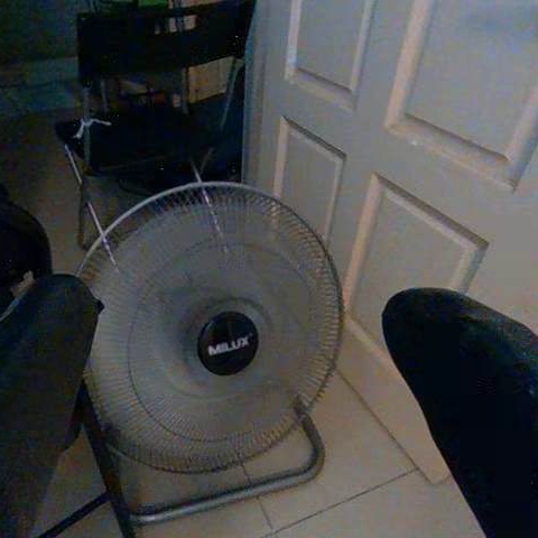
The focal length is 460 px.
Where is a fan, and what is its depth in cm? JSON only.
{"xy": [216, 341], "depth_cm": 61.5}
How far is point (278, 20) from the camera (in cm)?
87.5
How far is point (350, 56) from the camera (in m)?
0.72
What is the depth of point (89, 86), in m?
0.85
